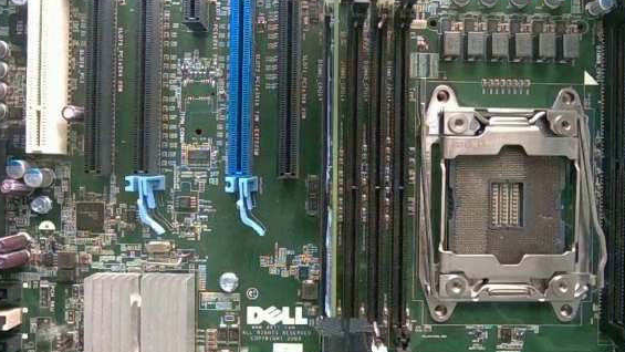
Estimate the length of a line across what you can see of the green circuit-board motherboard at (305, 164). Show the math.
Real span ≈ 26.0 cm
Edges: (14, 164), (611, 164)
Span in the image = 611 − 14 = 597 px
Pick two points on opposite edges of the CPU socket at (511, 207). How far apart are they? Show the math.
Real span ≈ 8.3 cm
Edges: (511, 110), (511, 300)
Span in the image = 300 − 110 = 190 px
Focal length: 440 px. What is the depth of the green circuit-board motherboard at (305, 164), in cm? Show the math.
Distance from the camera = focal length × real span ÷ span in the image = 440 × 26.0 ÷ 597 = 19.2 cm
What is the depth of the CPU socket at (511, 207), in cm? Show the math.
Distance from the camera = focal length × real span ÷ span in the image = 440 × 8.3 ÷ 190 = 19.2 cm
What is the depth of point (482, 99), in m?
0.194
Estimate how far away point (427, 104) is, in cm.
19.4
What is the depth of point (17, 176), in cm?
18.4
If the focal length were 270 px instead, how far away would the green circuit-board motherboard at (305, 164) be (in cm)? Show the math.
Distance from the camera = focal length × real span ÷ span in the image = 270 × 26.0 ÷ 597 = 11.8 cm
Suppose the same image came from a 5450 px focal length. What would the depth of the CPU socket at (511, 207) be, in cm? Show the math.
Distance from the camera = focal length × real span ÷ span in the image = 5450 × 8.3 ÷ 190 = 238.1 cm
